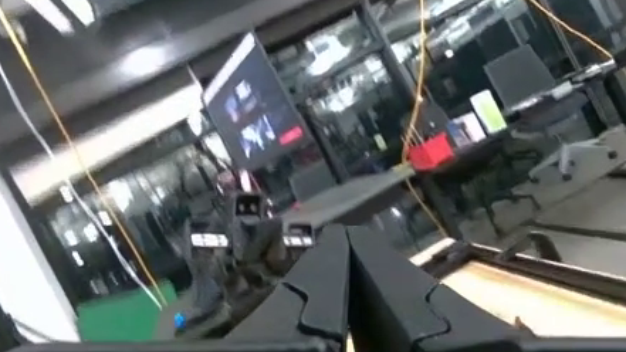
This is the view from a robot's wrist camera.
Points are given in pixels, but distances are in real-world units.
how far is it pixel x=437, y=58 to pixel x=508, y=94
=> 83.1 centimeters.
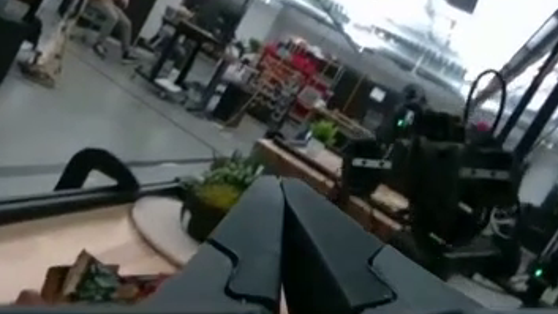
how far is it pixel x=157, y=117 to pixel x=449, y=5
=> 281.2 centimeters.
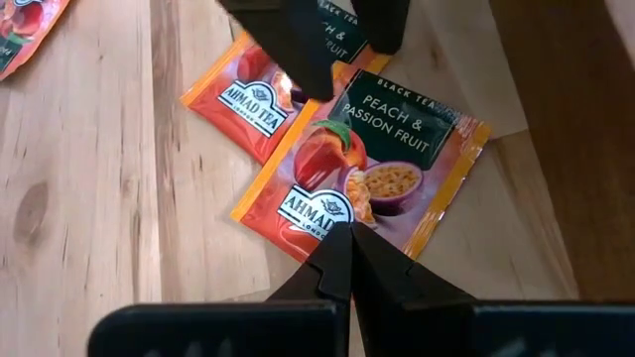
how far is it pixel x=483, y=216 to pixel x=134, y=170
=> 13.7 centimeters.
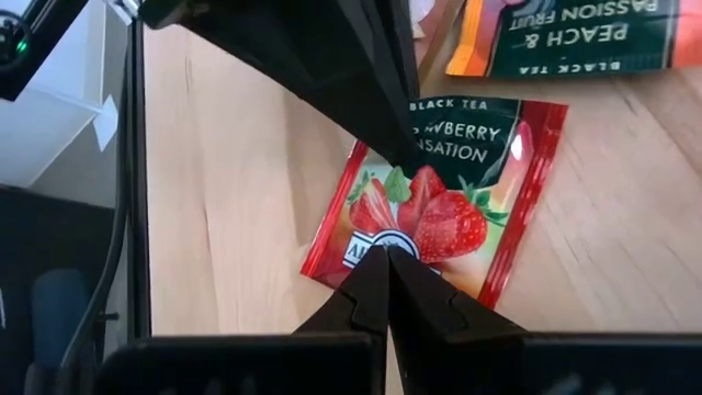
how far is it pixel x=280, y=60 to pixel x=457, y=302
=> 7.6 centimeters.
